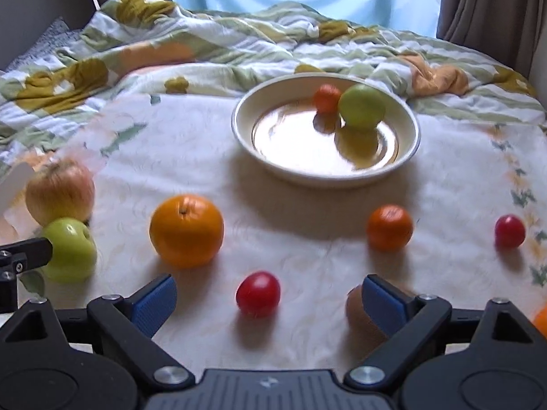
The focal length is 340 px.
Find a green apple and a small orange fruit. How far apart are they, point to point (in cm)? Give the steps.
Green apple: pixel (73, 262), depth ≈ 22.2 cm
Small orange fruit: pixel (391, 224), depth ≈ 23.9 cm
Difference across the image ≈ 24.4 cm
Depth difference = 23.9 - 22.2 = 1.7 cm
Straight-line distance = sqrt(difference across the image^2 + depth difference^2) = sqrt(24.4^2 + 1.7^2) = 24.5 cm
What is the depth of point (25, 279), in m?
0.242
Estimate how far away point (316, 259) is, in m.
0.253
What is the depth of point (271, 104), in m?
0.387
